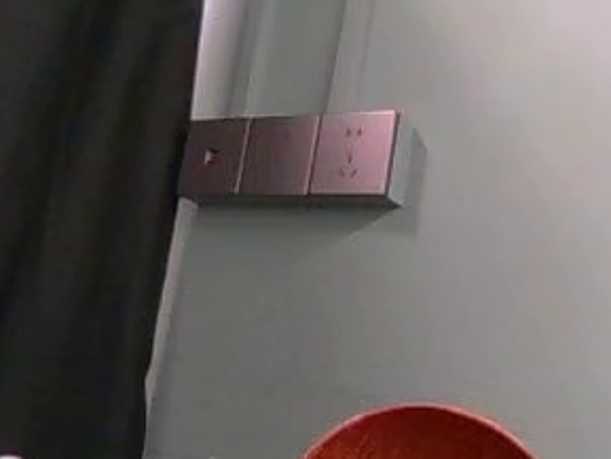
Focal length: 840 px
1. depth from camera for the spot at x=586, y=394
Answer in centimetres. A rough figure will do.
Approximately 67 cm
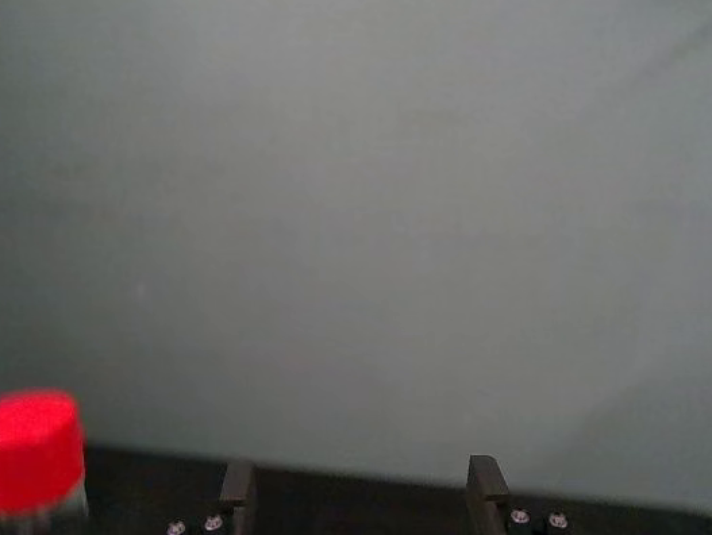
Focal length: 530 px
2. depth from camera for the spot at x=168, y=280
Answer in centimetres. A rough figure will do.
Approximately 69 cm
